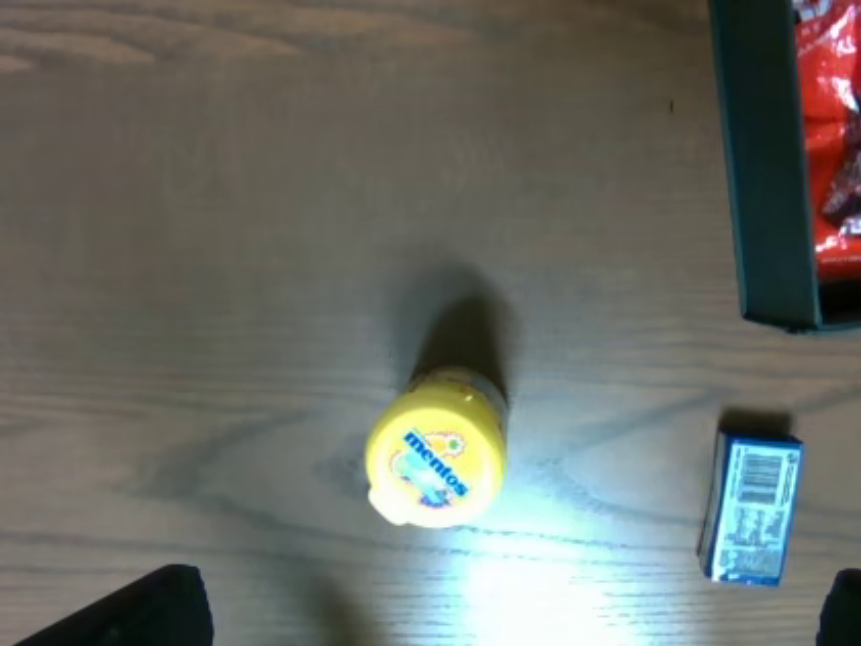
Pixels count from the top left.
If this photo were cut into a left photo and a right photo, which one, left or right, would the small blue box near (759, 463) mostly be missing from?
Left

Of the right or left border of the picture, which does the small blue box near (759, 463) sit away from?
Left

